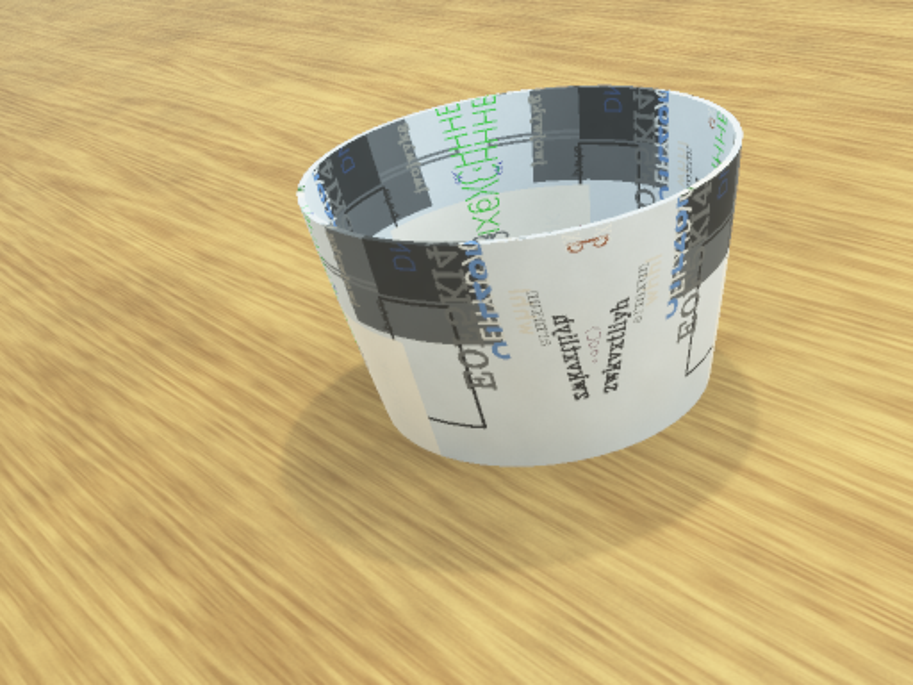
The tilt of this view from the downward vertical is 63 deg.
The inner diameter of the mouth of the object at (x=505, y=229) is 4.8 inches.
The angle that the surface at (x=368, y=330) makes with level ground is 79 deg.
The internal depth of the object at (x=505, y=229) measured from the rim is 2.8 inches.
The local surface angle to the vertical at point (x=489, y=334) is 10 deg.
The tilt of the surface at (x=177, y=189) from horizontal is 0 deg.
